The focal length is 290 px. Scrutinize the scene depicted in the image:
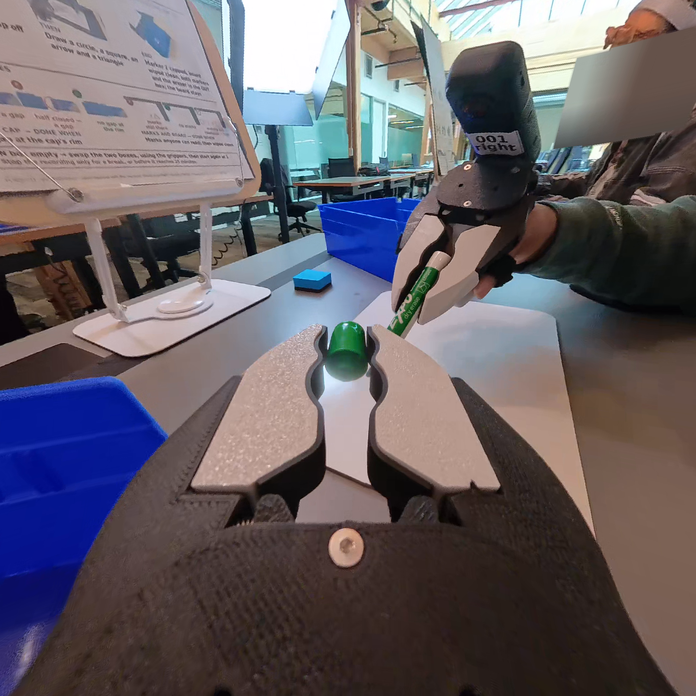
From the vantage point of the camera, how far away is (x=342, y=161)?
4796 millimetres

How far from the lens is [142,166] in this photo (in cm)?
31.1

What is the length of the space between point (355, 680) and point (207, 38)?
1.967ft

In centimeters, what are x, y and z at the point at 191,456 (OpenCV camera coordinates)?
(-3.7, 2.6, 6.9)

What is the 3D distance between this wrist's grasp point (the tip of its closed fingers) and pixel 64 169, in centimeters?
31.3

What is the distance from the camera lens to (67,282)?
123.2cm

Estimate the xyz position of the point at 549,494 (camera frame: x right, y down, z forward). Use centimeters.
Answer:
(4.3, 3.1, 6.2)

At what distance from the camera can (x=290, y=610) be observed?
4.3 cm

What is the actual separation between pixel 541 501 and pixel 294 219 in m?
5.317

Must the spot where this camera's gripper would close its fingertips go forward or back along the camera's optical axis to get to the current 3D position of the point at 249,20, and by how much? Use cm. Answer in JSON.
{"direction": "forward", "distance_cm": 38.6}

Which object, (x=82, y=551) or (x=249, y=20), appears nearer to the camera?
(x=82, y=551)

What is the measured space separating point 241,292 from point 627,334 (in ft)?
1.693

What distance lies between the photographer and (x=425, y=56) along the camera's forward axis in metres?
0.927

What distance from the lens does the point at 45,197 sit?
248mm

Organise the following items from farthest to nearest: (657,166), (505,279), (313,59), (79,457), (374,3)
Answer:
(374,3) → (657,166) → (313,59) → (505,279) → (79,457)

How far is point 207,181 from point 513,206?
34.9cm

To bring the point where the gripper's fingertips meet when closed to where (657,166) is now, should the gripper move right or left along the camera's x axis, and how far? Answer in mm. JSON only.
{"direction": "right", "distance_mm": 773}

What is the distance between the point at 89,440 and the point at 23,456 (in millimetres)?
26

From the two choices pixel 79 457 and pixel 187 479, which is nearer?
pixel 187 479

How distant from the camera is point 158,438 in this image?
0.136 metres

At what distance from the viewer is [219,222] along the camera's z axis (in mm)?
1846

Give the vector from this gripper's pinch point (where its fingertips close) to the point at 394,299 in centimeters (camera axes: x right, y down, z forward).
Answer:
(4.0, -3.2, 10.4)

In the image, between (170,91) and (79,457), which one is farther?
(170,91)

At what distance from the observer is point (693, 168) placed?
0.653m

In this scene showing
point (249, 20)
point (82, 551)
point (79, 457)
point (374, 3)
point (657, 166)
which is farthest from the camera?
point (374, 3)

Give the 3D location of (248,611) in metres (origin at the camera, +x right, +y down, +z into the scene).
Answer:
(-0.015, 0.039, 0.043)

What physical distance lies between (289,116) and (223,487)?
90.8 centimetres
